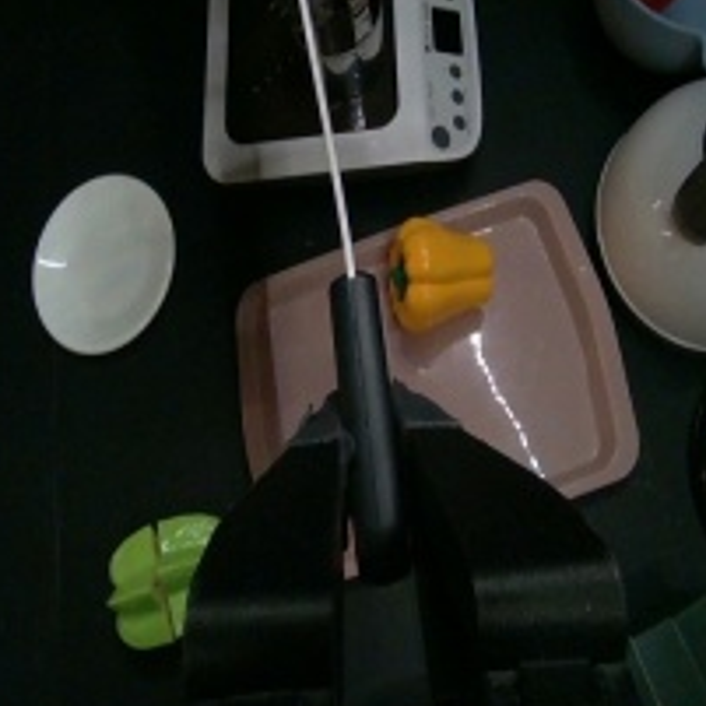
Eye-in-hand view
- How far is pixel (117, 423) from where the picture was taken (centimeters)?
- That's 35.2 cm.
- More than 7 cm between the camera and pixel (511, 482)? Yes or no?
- yes
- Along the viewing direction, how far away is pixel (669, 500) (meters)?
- Its depth is about 0.316 m.
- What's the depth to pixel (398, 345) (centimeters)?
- It's roughly 34.3 cm from the lens.
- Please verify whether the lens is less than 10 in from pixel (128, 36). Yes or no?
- no
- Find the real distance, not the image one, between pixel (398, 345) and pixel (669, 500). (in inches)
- ~6.7 in
